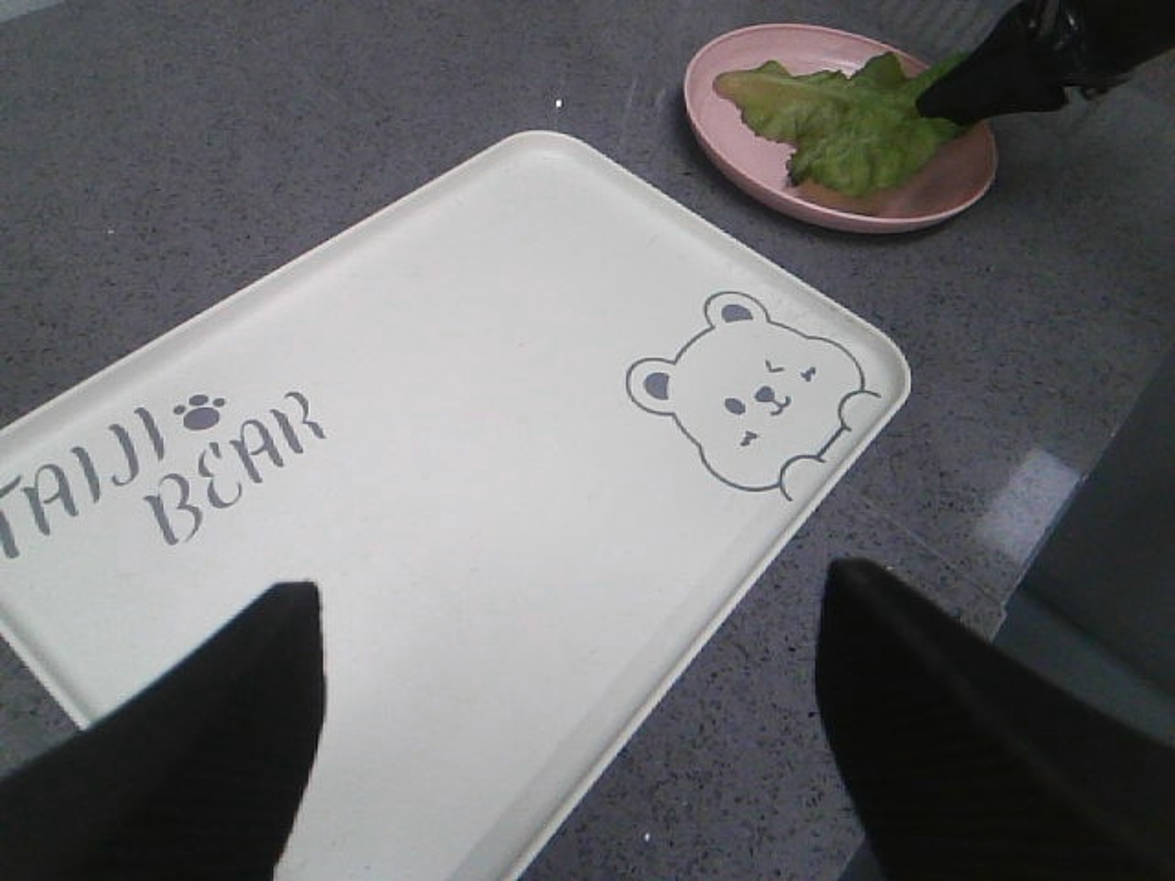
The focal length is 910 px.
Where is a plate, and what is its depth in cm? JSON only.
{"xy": [957, 178], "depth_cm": 56.9}
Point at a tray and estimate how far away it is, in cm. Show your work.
Position in the image: (474, 417)
Edge pixels: (212, 310), (669, 682)
Size in pixels = √((669 - 212)² + (682 - 310)²) = 589 px
Actual size ≈ 26.6 cm
Distance from the camera = focal length · actual size / size in pixels = 910 · 26.6 / 589 = 41.1 cm
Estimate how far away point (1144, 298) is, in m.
0.54
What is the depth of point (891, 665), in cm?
9.8
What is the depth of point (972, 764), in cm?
8.2
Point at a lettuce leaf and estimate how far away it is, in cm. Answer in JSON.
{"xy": [858, 133], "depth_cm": 55.8}
